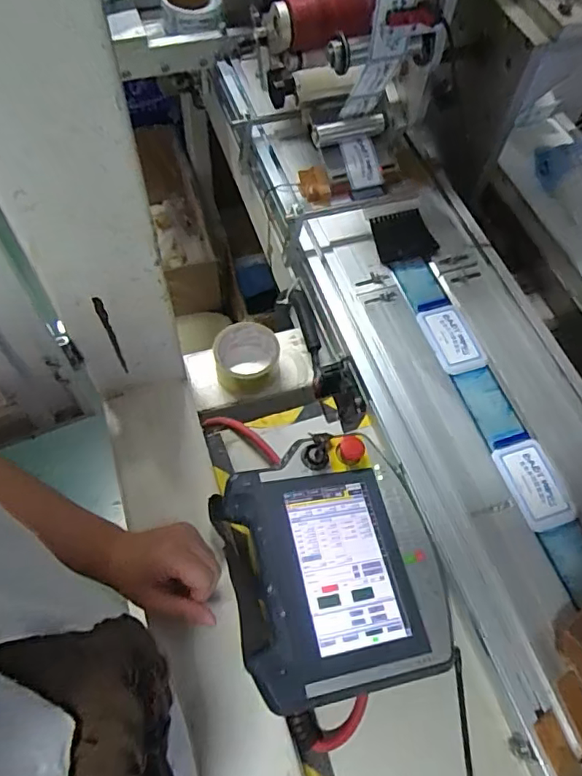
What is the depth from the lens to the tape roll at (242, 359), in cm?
74.9
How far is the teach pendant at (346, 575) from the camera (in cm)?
55.3
